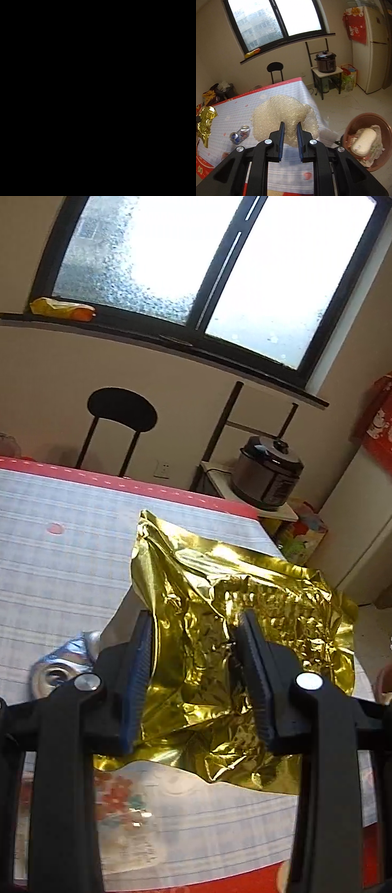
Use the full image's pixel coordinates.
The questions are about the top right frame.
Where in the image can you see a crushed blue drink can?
(240, 134)

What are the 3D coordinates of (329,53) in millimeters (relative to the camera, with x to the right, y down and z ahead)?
(469, -576, 1048)

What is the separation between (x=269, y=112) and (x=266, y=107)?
1.6 centimetres

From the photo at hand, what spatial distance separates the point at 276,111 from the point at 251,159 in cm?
8.0

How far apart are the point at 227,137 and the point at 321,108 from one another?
3.969 feet

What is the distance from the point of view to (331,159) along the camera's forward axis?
2.41 inches

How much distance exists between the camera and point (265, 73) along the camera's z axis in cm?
142.2

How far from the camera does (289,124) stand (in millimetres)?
110

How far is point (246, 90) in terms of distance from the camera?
153.0cm

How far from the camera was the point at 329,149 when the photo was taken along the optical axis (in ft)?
0.23

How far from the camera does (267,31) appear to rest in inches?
44.58

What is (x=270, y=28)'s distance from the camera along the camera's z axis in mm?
1107

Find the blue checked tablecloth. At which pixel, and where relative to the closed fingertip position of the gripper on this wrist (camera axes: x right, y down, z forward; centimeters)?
(242,111), offset (-34.1, 5.2, 41.9)

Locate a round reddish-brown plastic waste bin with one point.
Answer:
[380, 117]

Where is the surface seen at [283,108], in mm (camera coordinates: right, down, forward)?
(-14, 14, 125)

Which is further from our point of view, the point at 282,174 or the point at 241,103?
the point at 241,103

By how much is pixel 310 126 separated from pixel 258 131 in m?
0.09

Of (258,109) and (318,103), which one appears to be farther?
(318,103)

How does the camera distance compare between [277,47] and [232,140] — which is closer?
[232,140]

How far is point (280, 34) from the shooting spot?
1.20m
